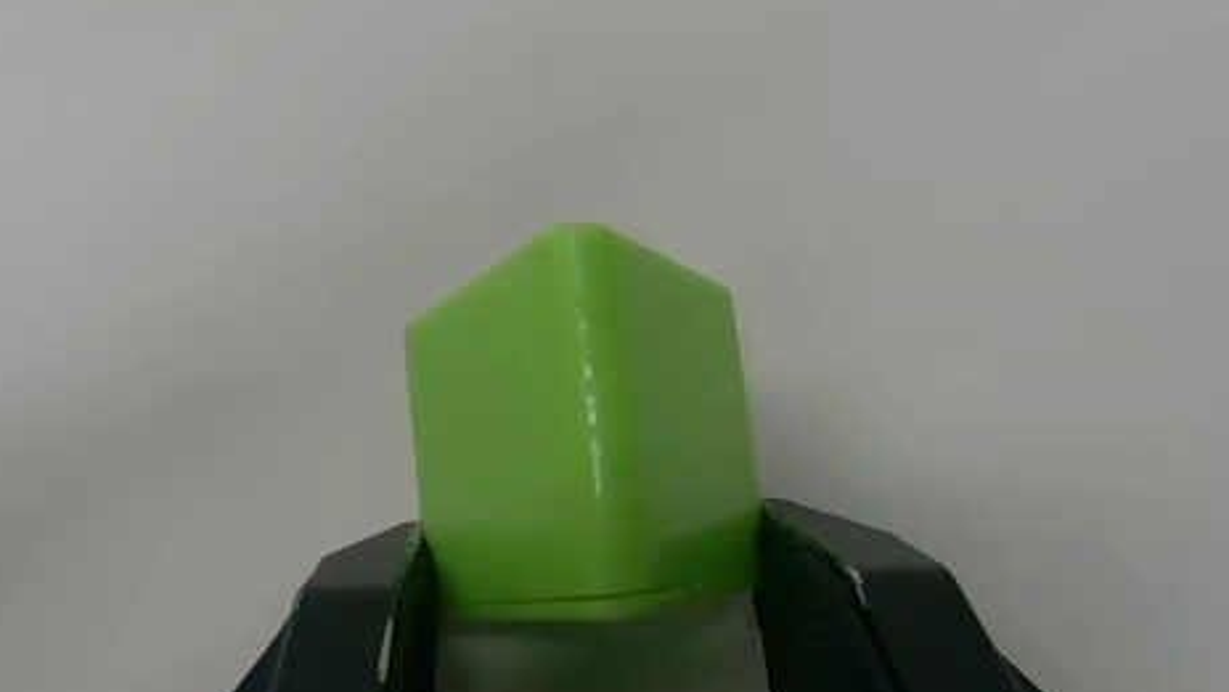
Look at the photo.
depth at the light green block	7.7 cm.
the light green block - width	2.9 cm.
